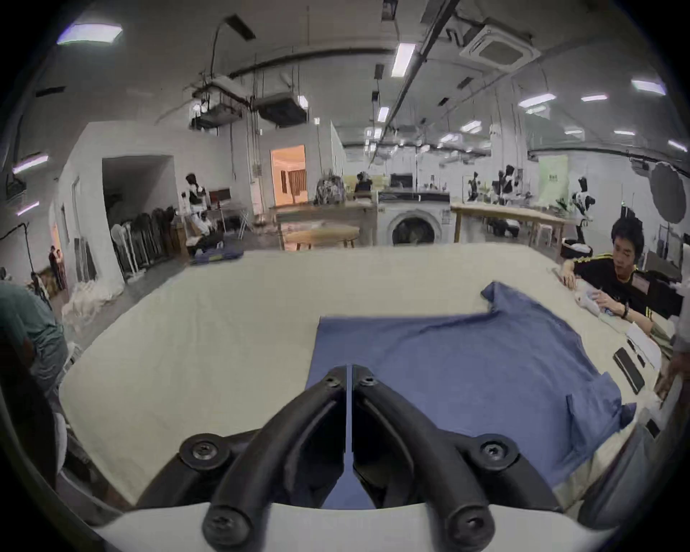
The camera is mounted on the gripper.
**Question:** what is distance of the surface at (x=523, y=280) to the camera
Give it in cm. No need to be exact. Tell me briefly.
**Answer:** 59 cm from the camera.

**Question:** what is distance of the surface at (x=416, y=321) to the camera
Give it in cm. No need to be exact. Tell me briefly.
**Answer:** 45 cm from the camera.

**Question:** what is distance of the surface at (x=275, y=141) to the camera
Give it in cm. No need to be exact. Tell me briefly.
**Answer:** 521 cm from the camera.

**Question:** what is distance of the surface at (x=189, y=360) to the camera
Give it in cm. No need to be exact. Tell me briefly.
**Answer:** 33 cm from the camera.

